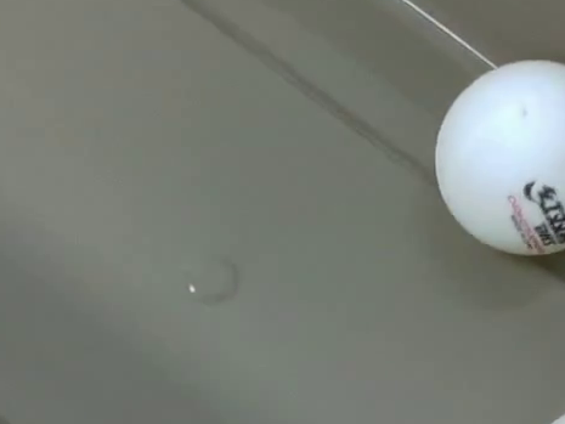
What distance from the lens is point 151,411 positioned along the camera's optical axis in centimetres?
21.9

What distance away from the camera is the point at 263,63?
254 millimetres

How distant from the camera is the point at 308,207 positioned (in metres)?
0.24

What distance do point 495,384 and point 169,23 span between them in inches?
4.31

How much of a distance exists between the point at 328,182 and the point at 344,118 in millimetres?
17

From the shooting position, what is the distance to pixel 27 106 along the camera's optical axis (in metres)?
0.24

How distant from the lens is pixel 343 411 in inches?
8.77

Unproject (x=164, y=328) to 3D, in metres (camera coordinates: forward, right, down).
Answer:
(0.226, -0.024, 0.024)

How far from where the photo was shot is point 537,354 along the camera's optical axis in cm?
23.2

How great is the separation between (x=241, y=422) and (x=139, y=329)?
0.092 feet

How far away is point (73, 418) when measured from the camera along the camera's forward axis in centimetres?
21.7

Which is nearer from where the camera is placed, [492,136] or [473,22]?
[492,136]

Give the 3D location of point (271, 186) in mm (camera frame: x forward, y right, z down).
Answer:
(242, -2, -6)

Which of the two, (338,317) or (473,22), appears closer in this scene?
(338,317)

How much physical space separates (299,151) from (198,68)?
30mm

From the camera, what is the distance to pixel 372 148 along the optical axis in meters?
0.25

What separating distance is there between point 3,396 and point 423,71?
118 millimetres

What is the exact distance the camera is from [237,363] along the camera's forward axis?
0.737ft

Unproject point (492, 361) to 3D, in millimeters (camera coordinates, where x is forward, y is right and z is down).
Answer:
(230, 45, 32)

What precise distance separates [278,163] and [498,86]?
0.05m
